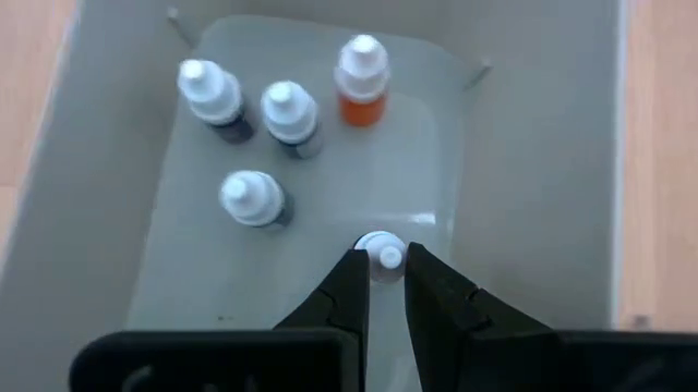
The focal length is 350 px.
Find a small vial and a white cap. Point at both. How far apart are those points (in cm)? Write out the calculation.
Small vial: at (209, 86), depth ≈ 10.7 cm
White cap: at (362, 71), depth ≈ 10.8 cm
Difference across the image ≈ 4.7 cm
Depth difference = 10.8 − 10.7 = 0.1 cm
Total distance = √(difference across the image² + depth difference²) = √(4.7² + 0.1²) = 4.7 cm
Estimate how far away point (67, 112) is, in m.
0.10
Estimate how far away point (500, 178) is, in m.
0.12
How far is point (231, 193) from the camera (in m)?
0.10
